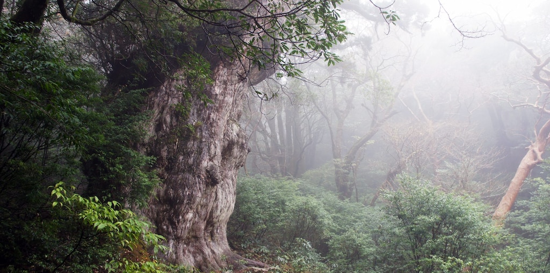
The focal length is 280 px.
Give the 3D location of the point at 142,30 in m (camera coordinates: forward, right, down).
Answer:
(5.34, -2.50, -2.00)

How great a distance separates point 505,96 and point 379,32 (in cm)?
1041

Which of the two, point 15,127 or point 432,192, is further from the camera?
point 432,192

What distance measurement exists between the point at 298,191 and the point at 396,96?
35.9 ft

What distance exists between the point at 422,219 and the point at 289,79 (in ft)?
41.4

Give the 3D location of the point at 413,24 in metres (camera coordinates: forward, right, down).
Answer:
(17.12, 8.32, -6.76)

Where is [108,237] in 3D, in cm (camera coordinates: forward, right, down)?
(268, -157, 95)

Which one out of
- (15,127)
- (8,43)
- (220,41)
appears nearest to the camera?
(8,43)

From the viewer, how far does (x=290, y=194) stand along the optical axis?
972 centimetres

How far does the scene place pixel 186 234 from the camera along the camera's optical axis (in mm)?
4914

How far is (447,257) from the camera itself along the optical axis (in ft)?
18.4

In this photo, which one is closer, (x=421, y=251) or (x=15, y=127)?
(x=15, y=127)

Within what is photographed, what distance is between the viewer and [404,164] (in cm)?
1402

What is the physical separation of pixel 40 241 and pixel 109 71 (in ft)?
13.1

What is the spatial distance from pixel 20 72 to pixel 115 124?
1.95m

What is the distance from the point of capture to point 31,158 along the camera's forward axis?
10.4 ft

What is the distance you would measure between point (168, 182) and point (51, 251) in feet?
7.36

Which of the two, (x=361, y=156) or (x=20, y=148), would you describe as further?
(x=361, y=156)

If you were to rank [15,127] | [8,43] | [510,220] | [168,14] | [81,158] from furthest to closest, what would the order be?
1. [510,220]
2. [168,14]
3. [81,158]
4. [15,127]
5. [8,43]

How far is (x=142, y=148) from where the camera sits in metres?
4.69

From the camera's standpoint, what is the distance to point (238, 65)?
640 centimetres

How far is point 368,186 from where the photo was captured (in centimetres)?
1989

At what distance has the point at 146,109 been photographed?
16.5 feet
